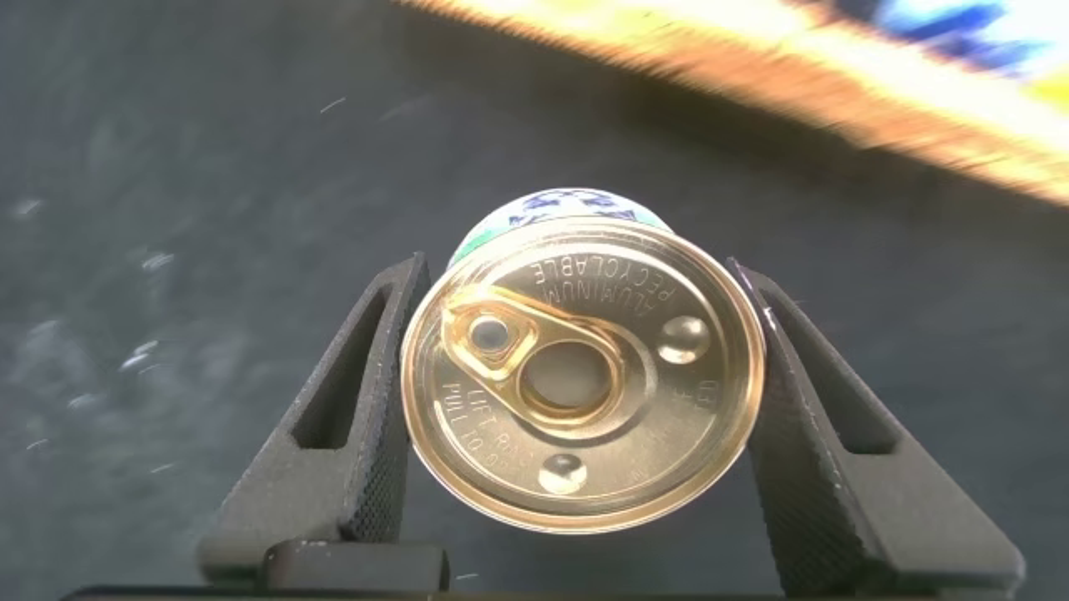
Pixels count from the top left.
What's the z-distance of the gold pull-tab lid at pixel (x=582, y=388) from the camera? Answer in inches.
Answer: about 3.9 inches
Quick check: width of the gold pull-tab lid at pixel (x=582, y=388)? Answer in inches.
Answer: about 2.5 inches
